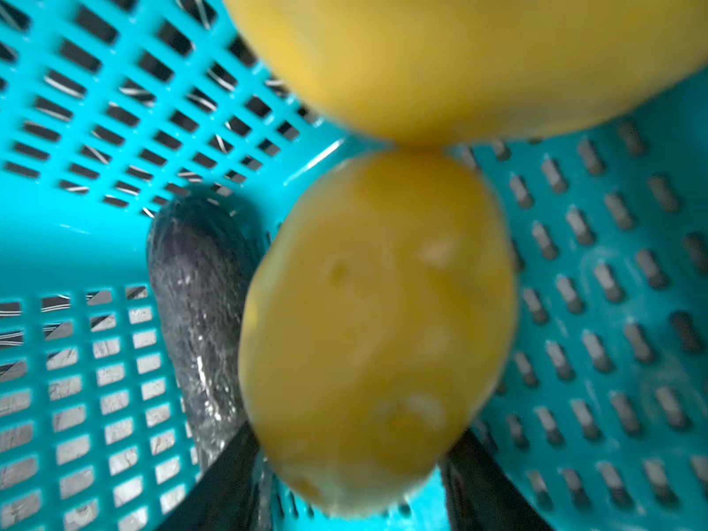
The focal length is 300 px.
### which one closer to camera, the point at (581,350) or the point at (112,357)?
the point at (581,350)

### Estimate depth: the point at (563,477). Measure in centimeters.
8.4 centimetres

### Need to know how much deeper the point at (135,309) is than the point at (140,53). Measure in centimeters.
7.8 centimetres

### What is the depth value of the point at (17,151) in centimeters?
9.5 centimetres

